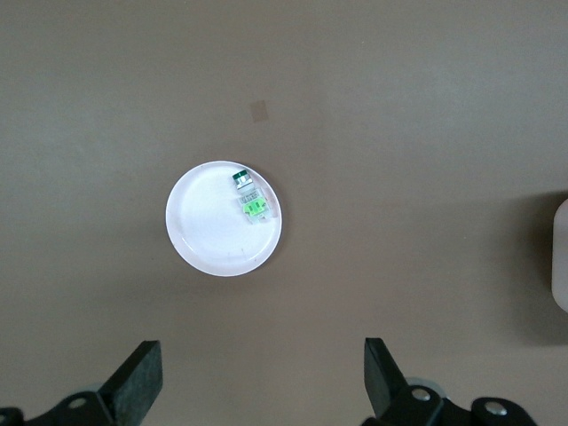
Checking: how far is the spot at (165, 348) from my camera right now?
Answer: 23.9in
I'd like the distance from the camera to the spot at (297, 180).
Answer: 21.3in
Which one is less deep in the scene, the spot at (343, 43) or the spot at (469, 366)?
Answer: The spot at (343, 43)
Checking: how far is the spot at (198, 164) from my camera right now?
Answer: 21.5in
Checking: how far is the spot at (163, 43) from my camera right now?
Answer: 20.4in
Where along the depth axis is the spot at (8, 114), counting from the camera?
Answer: 21.7in
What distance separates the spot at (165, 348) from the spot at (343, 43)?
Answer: 22.9in
